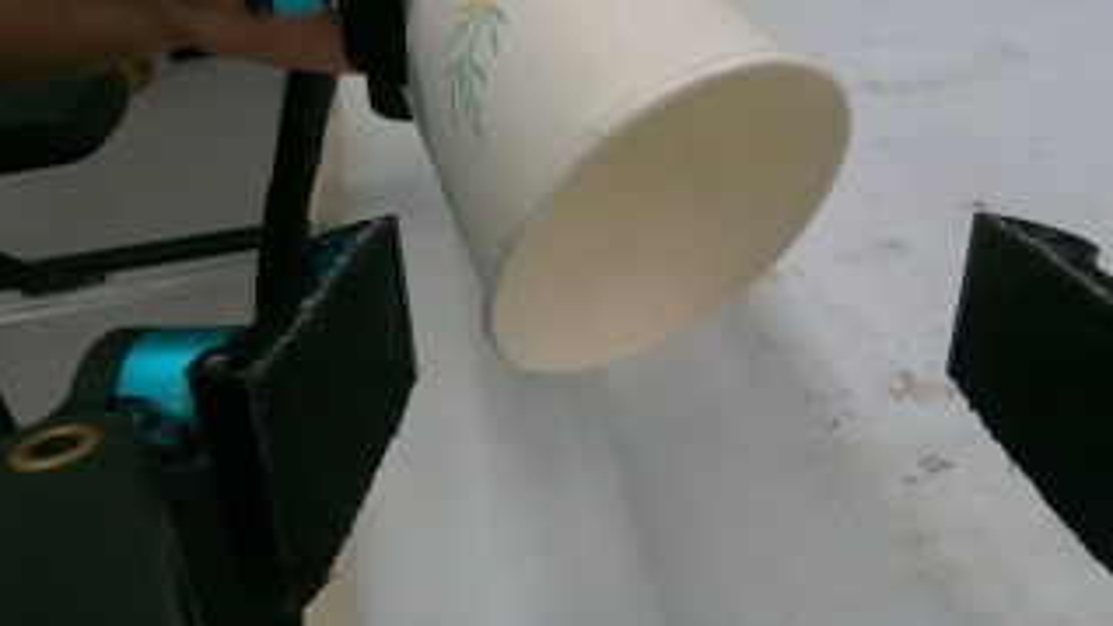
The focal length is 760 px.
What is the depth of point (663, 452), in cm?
22.7
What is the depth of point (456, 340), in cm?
27.0
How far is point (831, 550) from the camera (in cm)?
19.9
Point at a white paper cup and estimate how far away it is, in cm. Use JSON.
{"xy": [635, 134], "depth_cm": 9.7}
